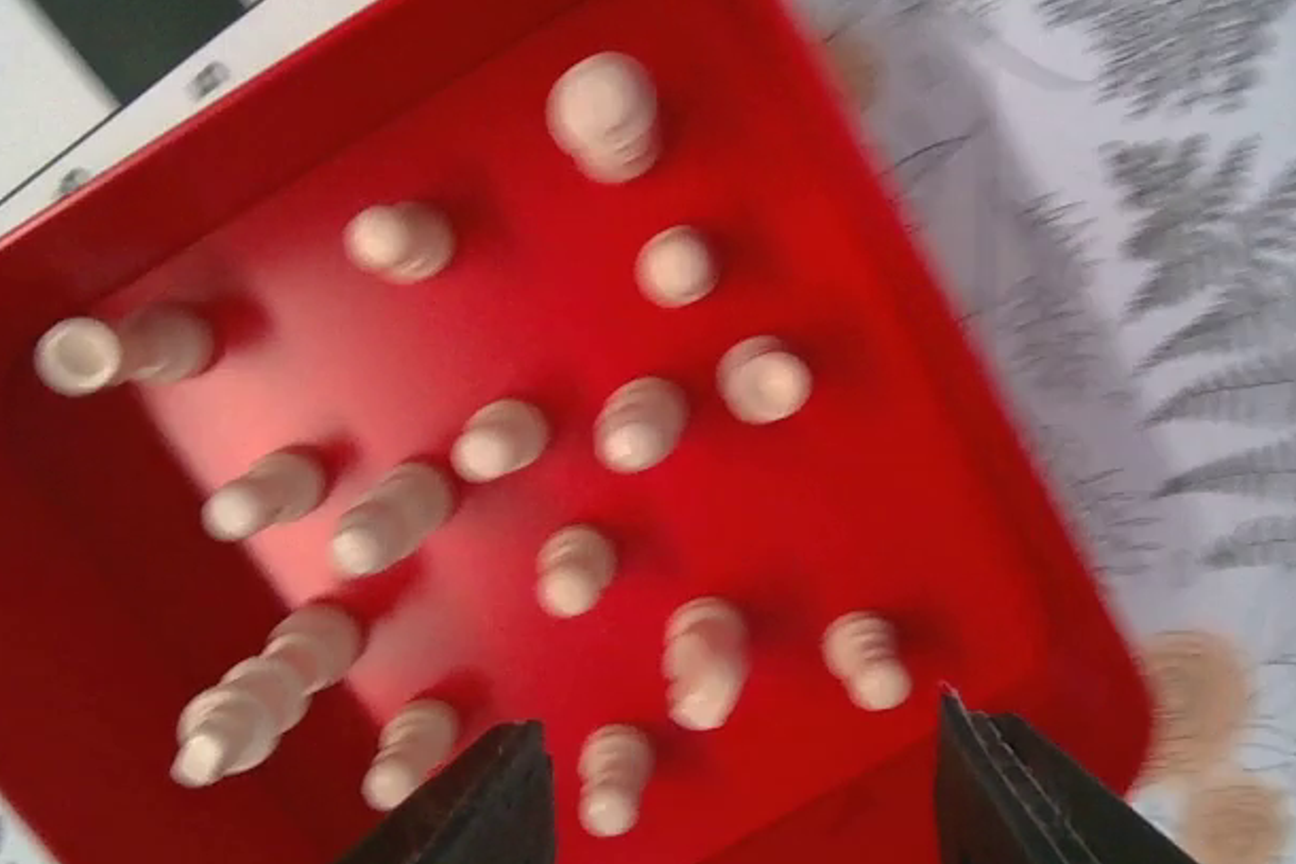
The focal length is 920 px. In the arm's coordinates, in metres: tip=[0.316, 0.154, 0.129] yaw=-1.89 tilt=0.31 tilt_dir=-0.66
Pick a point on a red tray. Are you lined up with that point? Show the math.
Red tray: at (43, 591)
Going straight down, the gripper lands at: (716, 517)
Offset right in the image ≈ -0.143 m
Offset up in the image ≈ -0.008 m
Image right, in the arm's axes = (cos(yaw), sin(yaw)) = (cos(-1.89), sin(-1.89)) = (-0.314, -0.949)
Image up, in the arm's axes = (-sin(yaw), cos(yaw)) = (0.949, -0.314)
Move = offset right * image right + offset up * image up = -0.143 * (-0.314, -0.949) + (-0.008) * (0.949, -0.314) = (0.037, 0.138) m
Target = tip + move = (0.316, 0.154) + (0.037, 0.138) = (0.353, 0.292) m
Length of the move = sqrt(0.037^2 + 0.138^2) = 0.143 m
Lined up (within 0.02 m)? 0.143 >= 0.02, so no
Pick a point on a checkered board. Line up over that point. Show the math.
Checkered board: at (43, 43)
Going straight down, the gripper lands at: (716, 517)
Offset right in the image ≈ -0.138 m
Offset up in the image ≈ 0.104 m
Image right, in the arm's axes = (cos(yaw), sin(yaw)) = (cos(-1.89), sin(-1.89)) = (-0.314, -0.949)
Image up, in the arm's axes = (-sin(yaw), cos(yaw)) = (0.949, -0.314)
Move = offset right * image right + offset up * image up = -0.138 * (-0.314, -0.949) + 0.104 * (0.949, -0.314) = (0.142, 0.098) m
Target = tip + move = (0.316, 0.154) + (0.142, 0.098) = (0.458, 0.252) m
Length of the move = sqrt(0.142^2 + 0.098^2) = 0.173 m
Lined up to begin with (within 0.02 m)? 0.173 >= 0.02, so no
